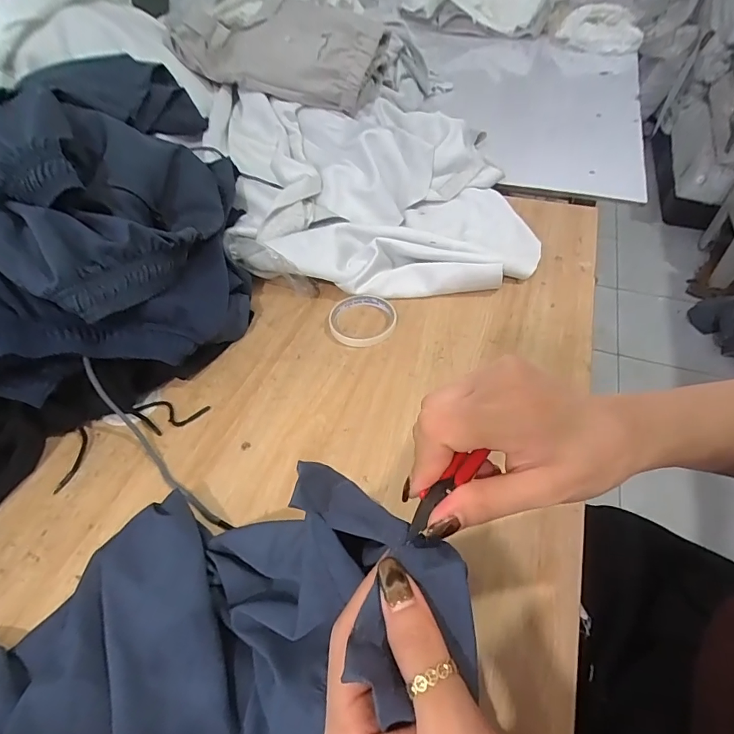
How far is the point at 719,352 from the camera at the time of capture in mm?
1530

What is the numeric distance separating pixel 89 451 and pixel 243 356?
19.5cm

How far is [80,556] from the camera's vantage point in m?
0.393

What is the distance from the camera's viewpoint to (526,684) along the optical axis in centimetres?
32.6

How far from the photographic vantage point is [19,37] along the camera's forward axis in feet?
1.994

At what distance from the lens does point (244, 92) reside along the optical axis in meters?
0.746

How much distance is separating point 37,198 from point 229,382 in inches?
10.13

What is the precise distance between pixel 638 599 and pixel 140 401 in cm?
53.3

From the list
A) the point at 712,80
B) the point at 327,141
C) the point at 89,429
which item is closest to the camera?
the point at 89,429

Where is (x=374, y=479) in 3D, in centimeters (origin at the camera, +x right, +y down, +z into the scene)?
(0.8, 11.2, 43.7)

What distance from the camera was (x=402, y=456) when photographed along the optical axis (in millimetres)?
447

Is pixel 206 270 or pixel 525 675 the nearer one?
pixel 525 675

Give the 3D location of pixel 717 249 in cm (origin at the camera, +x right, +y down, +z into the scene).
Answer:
(151.5, -51.0, 189.1)

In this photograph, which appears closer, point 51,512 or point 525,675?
point 525,675

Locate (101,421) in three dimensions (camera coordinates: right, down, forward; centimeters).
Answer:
(-29.9, 6.2, 49.4)

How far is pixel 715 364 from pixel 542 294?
1.333 m

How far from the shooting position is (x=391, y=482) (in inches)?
17.06

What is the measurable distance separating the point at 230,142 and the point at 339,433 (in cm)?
53.6

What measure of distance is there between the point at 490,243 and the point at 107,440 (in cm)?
57.4

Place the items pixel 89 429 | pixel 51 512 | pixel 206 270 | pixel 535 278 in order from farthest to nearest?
1. pixel 535 278
2. pixel 206 270
3. pixel 89 429
4. pixel 51 512

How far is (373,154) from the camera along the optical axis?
0.724 meters

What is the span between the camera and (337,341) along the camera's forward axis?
563 mm

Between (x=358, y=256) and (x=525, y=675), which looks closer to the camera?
(x=525, y=675)
